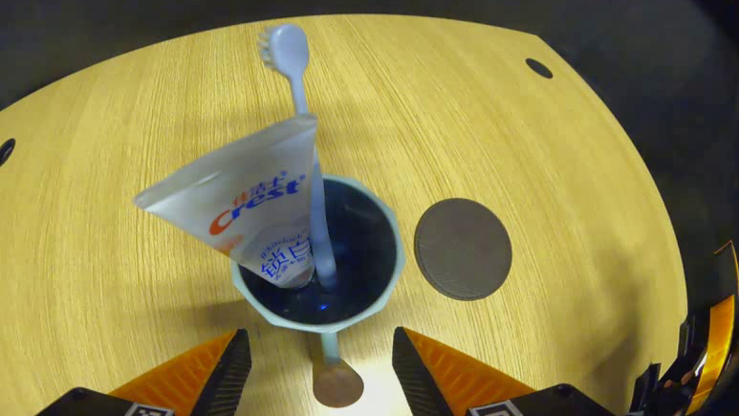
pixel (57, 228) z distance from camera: 21.8 centimetres
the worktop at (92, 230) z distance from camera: 22.8 centimetres
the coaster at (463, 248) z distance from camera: 28.2 centimetres
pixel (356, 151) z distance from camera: 31.6 centimetres
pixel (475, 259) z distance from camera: 27.8 centimetres
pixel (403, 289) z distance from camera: 25.5 centimetres
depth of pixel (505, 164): 34.8 centimetres
